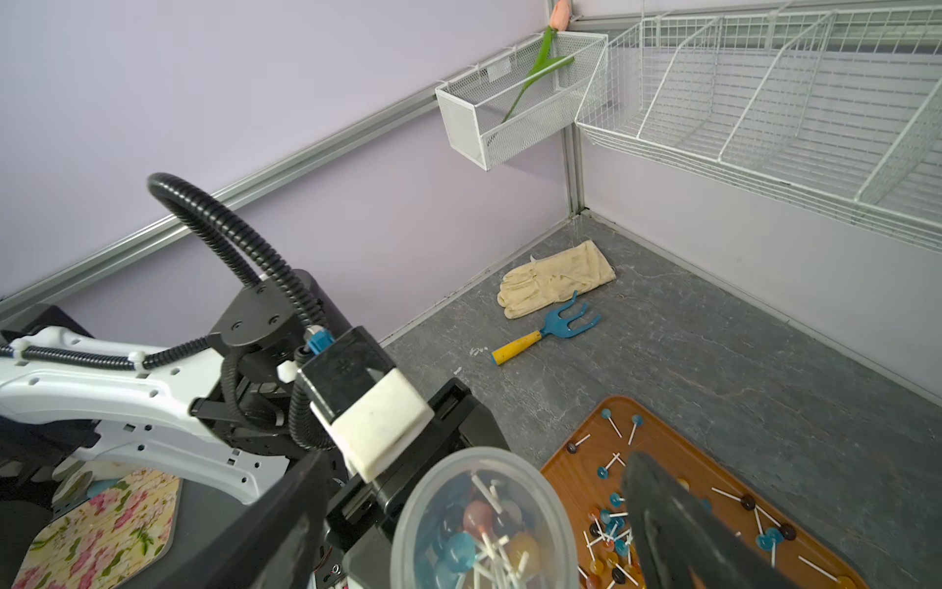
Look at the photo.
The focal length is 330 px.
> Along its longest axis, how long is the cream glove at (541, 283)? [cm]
close to 24.3 cm
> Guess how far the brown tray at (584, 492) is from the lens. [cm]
45.4 cm from the camera.
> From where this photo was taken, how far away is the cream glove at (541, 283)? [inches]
The cream glove at (541, 283) sits about 28.6 in away.
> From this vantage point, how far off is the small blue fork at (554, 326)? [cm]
64.5 cm or so.
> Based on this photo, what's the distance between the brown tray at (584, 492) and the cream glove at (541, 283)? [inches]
Close to 15.1 in.
